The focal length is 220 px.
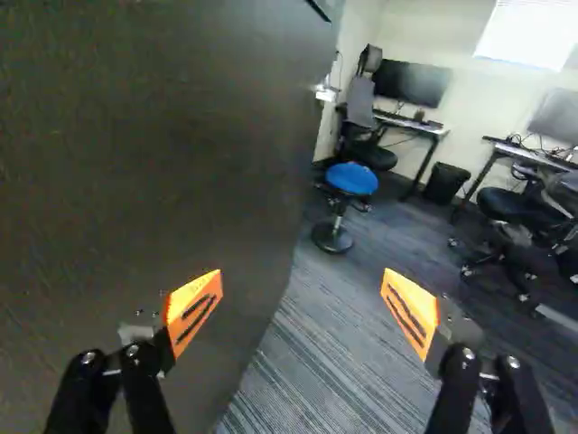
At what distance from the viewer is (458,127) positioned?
2345 mm

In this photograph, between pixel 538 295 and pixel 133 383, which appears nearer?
pixel 133 383

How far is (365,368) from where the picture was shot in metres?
0.962

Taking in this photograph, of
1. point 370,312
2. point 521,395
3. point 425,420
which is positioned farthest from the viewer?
point 370,312

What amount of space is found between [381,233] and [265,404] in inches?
58.57

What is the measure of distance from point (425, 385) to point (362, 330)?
1.088 feet

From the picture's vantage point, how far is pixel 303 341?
3.347 feet

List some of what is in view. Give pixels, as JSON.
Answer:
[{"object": "door", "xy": [154, 163]}]

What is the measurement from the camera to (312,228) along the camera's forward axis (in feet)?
5.819

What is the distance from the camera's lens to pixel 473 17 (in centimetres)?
192.6

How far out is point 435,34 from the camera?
84.78 inches

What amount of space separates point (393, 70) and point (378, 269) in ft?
7.357

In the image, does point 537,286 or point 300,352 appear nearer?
point 300,352

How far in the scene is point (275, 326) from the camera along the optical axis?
1.055 meters

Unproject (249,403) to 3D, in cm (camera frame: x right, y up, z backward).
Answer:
(-17.7, -66.7, -80.4)

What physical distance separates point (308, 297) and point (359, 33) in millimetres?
2773

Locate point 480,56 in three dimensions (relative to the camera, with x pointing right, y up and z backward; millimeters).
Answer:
(1777, 1641, -2004)

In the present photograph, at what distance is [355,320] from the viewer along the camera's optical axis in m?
1.148
